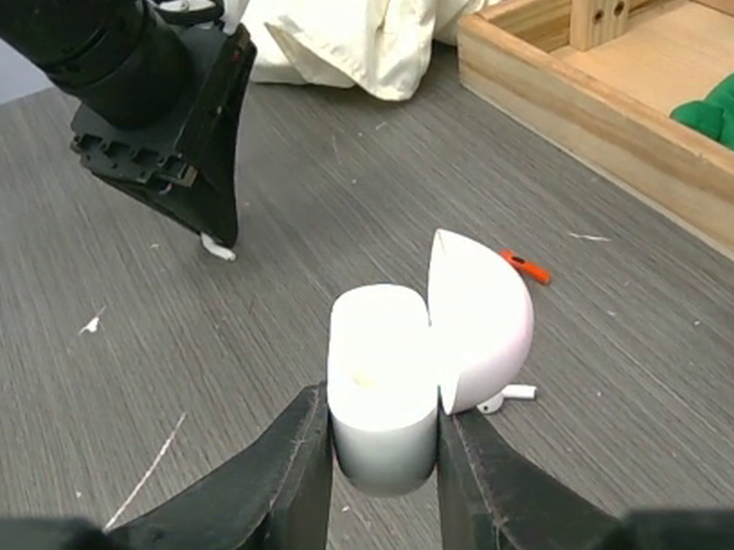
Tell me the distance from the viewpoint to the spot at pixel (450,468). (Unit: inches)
4.0 in.
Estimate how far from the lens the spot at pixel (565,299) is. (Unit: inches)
14.9 in.
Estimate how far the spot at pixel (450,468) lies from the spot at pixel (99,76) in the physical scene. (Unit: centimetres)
28.3 cm.
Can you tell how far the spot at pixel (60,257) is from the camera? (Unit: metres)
0.460 m.
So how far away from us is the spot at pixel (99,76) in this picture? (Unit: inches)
12.8 in.
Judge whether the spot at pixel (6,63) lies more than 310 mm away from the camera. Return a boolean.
True
